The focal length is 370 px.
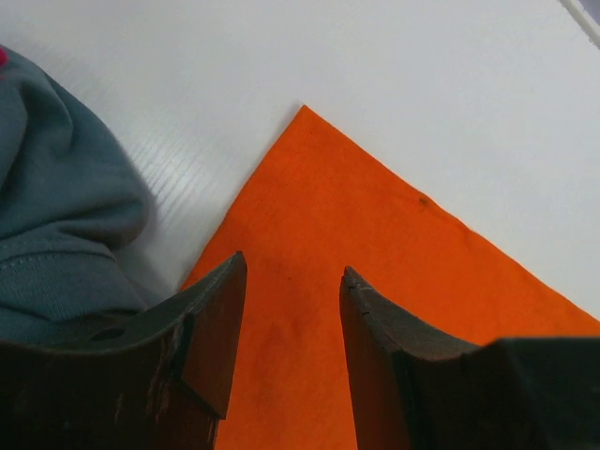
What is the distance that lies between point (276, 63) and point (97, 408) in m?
0.219

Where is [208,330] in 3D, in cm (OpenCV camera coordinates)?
(-2.8, 3.0, 10.8)

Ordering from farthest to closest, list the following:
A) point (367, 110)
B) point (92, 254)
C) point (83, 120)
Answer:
point (367, 110), point (83, 120), point (92, 254)

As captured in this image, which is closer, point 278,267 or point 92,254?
point 92,254

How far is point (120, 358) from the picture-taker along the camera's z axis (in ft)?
0.188

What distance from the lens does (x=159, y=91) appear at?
0.209 m

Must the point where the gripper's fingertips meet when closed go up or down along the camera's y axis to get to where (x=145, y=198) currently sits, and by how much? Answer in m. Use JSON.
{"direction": "up", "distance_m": 0.034}

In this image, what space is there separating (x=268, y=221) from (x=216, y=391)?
0.123m

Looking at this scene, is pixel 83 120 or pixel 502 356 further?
pixel 83 120

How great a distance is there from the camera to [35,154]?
14.0 centimetres

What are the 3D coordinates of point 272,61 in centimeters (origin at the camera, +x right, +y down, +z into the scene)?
(-1.9, -10.5, 22.9)

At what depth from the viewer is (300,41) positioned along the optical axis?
0.769 feet

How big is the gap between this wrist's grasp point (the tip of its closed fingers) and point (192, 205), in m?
0.093

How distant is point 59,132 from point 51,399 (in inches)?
5.79

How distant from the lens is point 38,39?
0.629 feet

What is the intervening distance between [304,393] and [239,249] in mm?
99

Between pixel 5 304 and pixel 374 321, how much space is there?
106 mm

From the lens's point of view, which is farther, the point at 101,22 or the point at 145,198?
the point at 101,22

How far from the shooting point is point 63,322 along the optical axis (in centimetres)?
11.3

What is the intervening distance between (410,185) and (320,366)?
0.446ft

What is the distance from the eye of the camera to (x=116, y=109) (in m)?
0.203

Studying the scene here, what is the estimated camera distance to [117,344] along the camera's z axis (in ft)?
0.240

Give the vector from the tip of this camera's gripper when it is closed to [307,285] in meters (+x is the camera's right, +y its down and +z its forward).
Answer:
(0.010, 0.017, 0.084)

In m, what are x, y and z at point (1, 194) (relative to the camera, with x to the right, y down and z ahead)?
(-0.098, -0.011, 0.118)

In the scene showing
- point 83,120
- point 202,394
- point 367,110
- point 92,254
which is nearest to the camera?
point 202,394

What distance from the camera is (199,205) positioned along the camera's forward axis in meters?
0.215

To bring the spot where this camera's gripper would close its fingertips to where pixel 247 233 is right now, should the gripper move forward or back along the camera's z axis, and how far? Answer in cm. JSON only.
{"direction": "forward", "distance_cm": 7.4}
